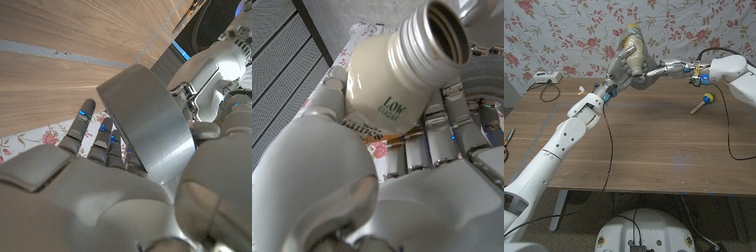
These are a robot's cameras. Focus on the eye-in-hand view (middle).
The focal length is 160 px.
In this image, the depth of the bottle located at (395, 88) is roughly 8.7 cm.
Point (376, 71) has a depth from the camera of 8.7 cm.
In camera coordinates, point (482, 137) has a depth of 9.3 cm.
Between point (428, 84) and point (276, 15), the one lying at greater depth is point (276, 15).
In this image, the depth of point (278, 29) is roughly 114.4 cm.
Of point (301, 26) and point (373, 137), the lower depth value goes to point (373, 137).
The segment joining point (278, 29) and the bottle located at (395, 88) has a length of 141.7 cm.
